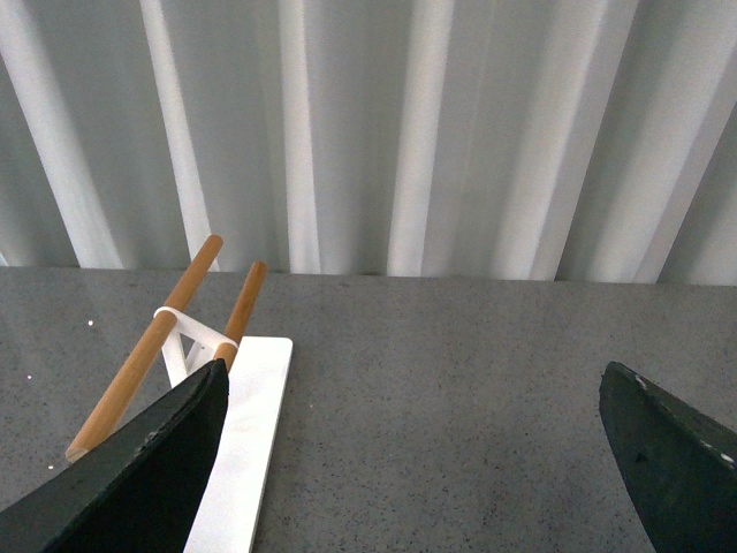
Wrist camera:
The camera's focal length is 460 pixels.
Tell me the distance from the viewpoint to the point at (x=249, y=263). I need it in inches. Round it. Looks like 27 inches.
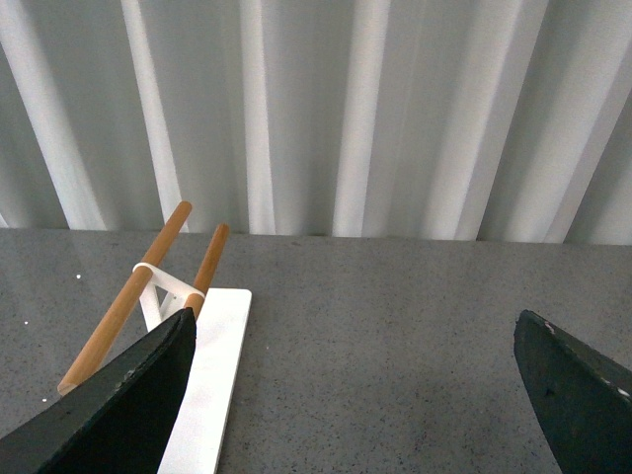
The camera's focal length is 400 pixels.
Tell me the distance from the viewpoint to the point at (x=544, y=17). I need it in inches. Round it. Looks like 20 inches.
